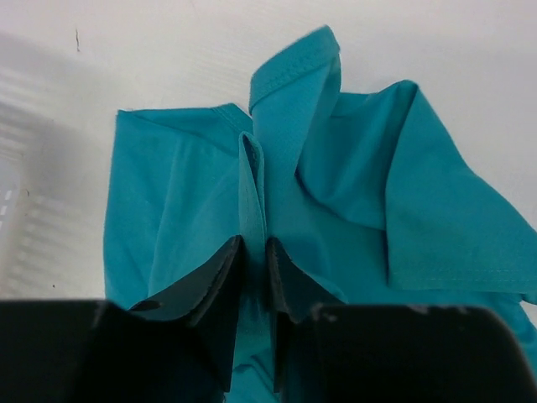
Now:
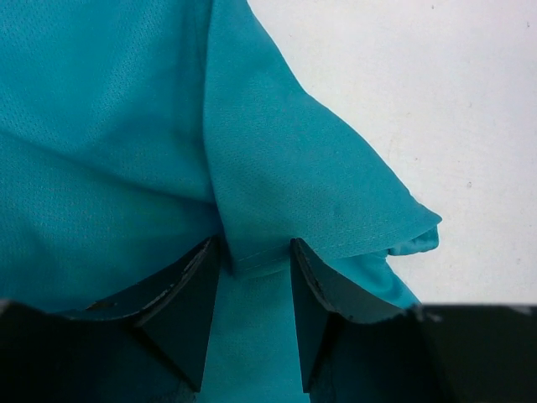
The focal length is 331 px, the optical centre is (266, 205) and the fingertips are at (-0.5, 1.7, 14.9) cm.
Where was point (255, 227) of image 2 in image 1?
[409, 253]
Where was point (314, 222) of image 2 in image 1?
[454, 258]
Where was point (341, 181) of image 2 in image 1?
[482, 232]
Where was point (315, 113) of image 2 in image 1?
[470, 181]
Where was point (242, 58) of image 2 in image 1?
[420, 145]
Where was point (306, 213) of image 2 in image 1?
[449, 251]
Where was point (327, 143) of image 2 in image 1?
[475, 203]
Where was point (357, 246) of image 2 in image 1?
[490, 284]
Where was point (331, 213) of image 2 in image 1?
[470, 254]
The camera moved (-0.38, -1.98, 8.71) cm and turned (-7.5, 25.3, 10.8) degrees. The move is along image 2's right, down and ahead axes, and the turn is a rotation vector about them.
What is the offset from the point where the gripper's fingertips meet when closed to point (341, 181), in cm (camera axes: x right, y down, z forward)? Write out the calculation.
Same point in image 1: (482, 232)
Lens distortion: small, but there's too little parallax to triangulate reliably
Estimated depth ≈ 15.4 cm
Right of the camera = (x - centre x) × depth / focal length = (341 - 266) × 15.4 / 331 = 3.5 cm
Down from the camera = (y - centre y) × depth / focal length = (181 - 205) × 15.4 / 331 = -1.1 cm
Offset = (right, down, depth) - fingertips = (3.5, -1.1, 15.4) - (-0.5, 1.7, 14.9) = (4.0, -2.8, 0.5) cm
Between the fingers? no
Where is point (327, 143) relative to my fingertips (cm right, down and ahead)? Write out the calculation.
Same point in image 1: (475, 203)
Lens distortion: small, but there's too little parallax to triangulate reliably
Estimated depth ≈ 15.4 cm
Right of the camera = (x - centre x) × depth / focal length = (327 - 266) × 15.4 / 331 = 2.8 cm
Down from the camera = (y - centre y) × depth / focal length = (143 - 205) × 15.4 / 331 = -2.9 cm
Offset = (right, down, depth) - fingertips = (2.8, -2.9, 15.4) - (-0.5, 1.7, 14.9) = (3.3, -4.6, 0.5) cm
Between the fingers? no
